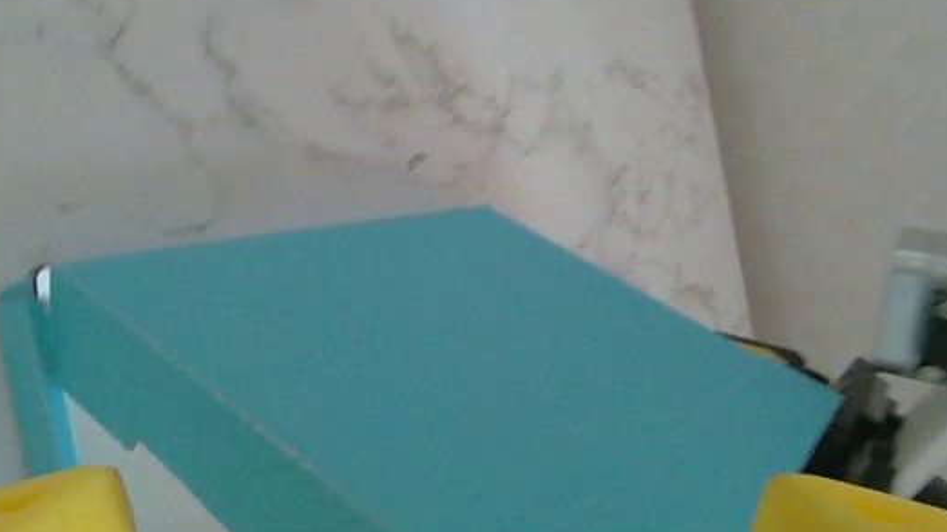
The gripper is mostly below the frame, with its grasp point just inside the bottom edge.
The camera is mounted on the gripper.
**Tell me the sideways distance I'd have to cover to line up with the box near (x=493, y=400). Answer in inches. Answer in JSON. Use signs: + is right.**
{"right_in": 0.5}

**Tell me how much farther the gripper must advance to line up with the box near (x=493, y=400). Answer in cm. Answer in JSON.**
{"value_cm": 6.6}

